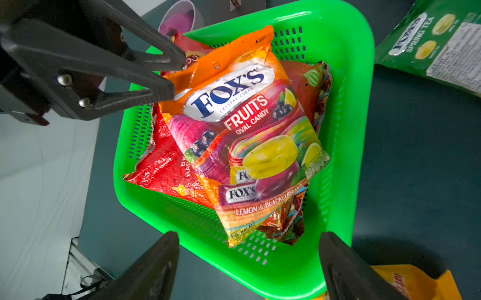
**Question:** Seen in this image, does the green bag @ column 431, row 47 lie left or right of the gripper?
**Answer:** right

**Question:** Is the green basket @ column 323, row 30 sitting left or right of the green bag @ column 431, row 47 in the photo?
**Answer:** left

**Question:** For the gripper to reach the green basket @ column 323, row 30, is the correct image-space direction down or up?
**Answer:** up

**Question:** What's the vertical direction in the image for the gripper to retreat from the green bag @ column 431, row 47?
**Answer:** down

